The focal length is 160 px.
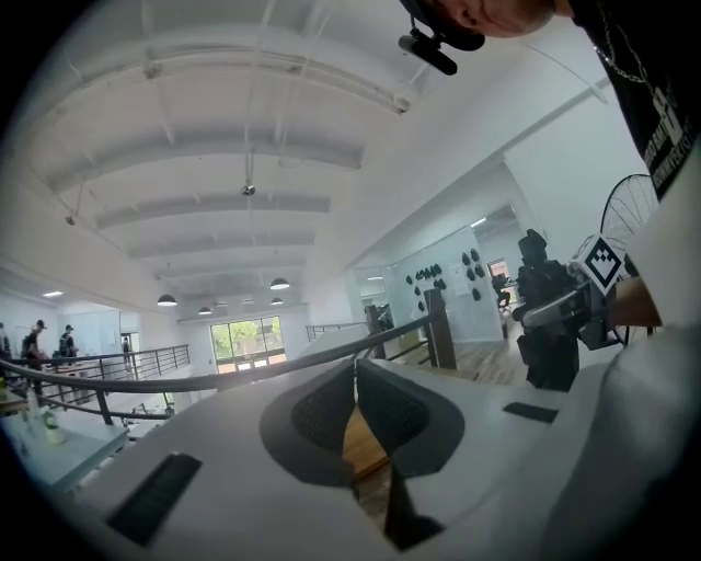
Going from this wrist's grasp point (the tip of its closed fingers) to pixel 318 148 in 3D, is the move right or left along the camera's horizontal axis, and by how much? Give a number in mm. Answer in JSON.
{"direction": "left", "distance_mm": 515}

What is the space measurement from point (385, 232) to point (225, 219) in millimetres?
3402

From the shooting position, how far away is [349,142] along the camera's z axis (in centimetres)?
210.9

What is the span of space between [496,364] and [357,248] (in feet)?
9.306

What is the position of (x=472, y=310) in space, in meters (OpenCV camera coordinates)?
(2.488, 0.643, 2.944)

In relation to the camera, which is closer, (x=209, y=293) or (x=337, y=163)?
(x=337, y=163)

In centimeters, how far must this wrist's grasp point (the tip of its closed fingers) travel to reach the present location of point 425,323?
166.7

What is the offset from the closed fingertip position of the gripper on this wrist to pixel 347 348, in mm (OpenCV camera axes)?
(-36, 439, 1008)

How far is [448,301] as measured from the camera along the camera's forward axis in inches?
134.55

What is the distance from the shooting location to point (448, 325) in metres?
1.646

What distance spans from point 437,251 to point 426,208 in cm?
211.0

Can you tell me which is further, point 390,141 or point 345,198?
point 345,198

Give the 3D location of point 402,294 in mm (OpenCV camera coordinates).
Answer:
(1456, 423, 4623)

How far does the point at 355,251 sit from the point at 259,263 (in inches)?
150.12

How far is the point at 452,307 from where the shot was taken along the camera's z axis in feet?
10.957

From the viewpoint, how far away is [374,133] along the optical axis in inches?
78.09

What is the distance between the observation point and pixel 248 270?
4910 mm

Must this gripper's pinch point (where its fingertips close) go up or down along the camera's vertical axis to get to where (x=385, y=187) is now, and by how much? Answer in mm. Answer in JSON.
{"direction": "up", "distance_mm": 1316}

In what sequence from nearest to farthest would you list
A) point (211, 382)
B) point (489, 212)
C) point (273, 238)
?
point (211, 382), point (489, 212), point (273, 238)

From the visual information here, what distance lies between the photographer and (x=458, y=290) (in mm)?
3189

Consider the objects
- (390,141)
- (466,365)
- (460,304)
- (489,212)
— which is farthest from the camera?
(460,304)

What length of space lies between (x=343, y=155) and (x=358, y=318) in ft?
11.072

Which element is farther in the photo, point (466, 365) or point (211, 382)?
point (466, 365)

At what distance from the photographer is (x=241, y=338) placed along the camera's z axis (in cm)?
576.7

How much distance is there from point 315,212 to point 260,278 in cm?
385.2

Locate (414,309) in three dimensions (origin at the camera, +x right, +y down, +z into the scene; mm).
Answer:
(1697, 814, 4279)

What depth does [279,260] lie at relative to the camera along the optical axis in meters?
5.416
